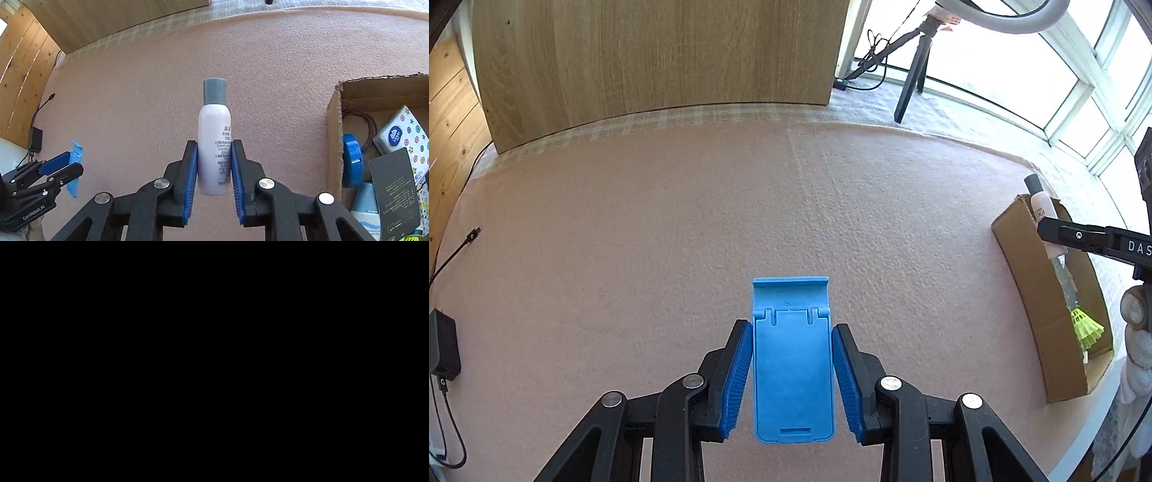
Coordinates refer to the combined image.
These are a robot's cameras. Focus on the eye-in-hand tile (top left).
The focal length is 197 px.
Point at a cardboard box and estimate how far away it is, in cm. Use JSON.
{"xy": [334, 116], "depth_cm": 14.9}
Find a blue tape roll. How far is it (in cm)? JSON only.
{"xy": [352, 161], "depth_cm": 11.9}
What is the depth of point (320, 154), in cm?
18.0
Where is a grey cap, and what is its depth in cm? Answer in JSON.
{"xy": [215, 91], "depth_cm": 12.1}
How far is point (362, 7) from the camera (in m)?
0.227
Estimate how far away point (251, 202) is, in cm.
7.1
